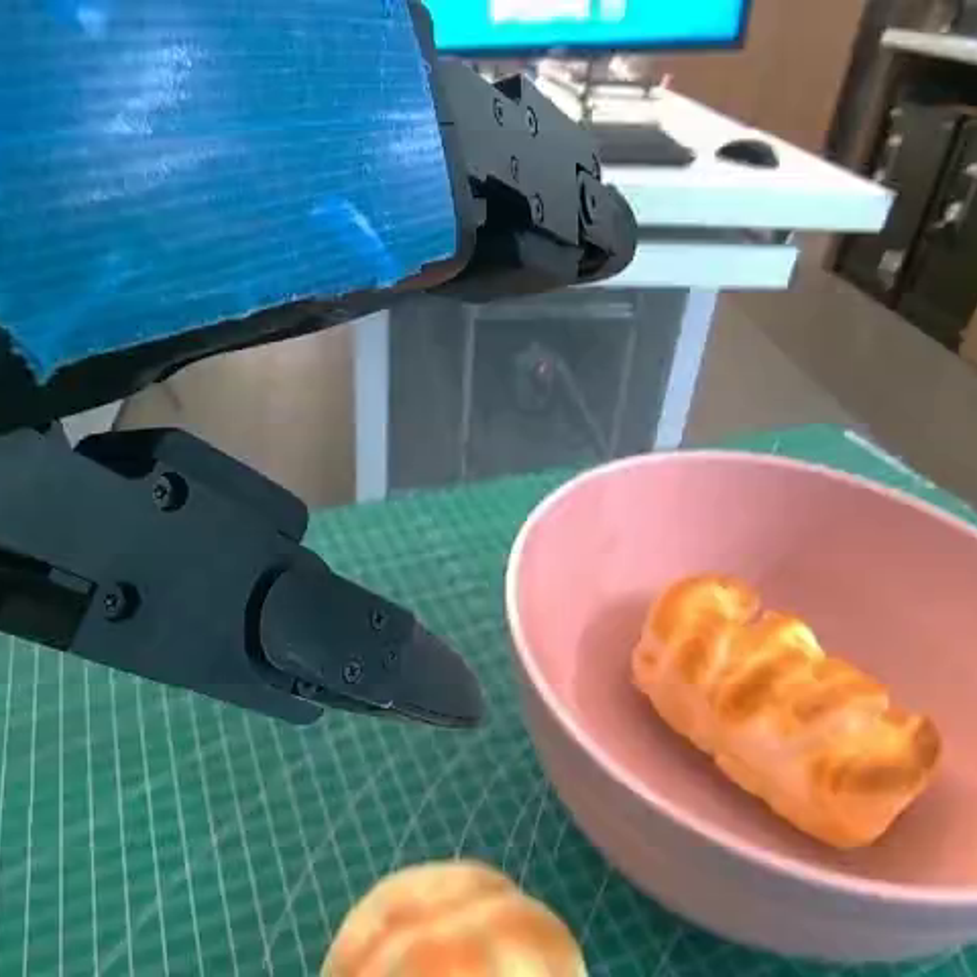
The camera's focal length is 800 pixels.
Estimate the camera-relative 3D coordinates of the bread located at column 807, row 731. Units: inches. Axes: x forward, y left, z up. 10.6, -4.4, -3.2
